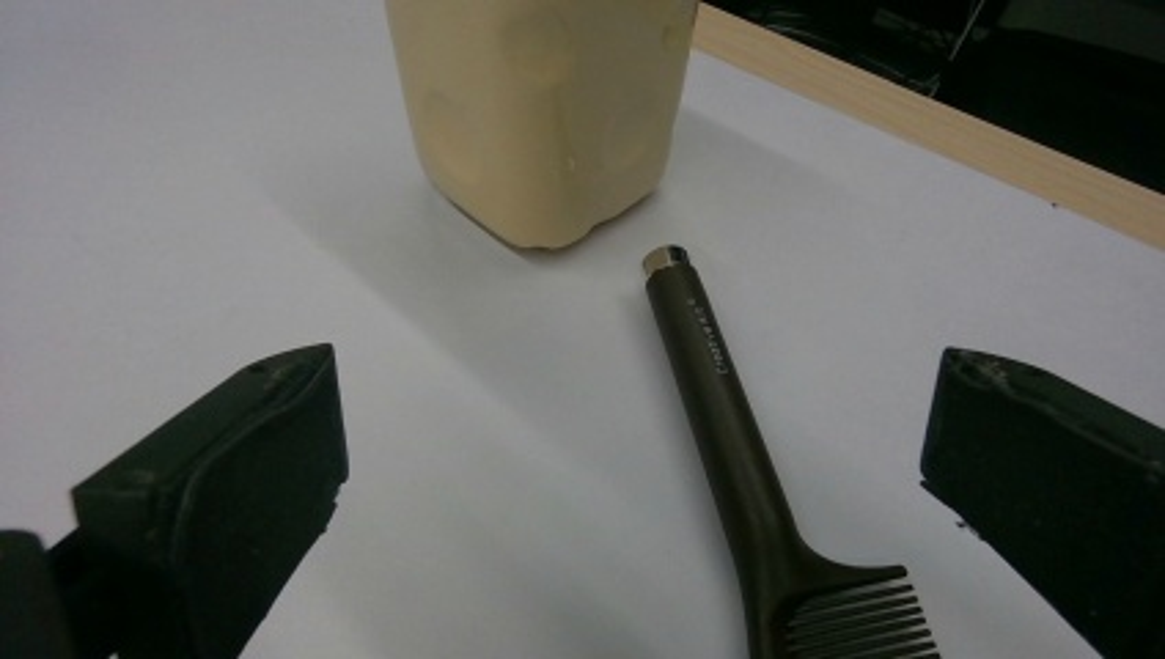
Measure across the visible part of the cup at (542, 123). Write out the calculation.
Physical size ≈ 9.5 cm
Opposite edges: (410, 123), (671, 123)
Size in pixels = 671 - 410 = 261 px
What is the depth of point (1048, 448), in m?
0.070
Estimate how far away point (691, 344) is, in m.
0.181
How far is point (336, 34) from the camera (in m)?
0.333
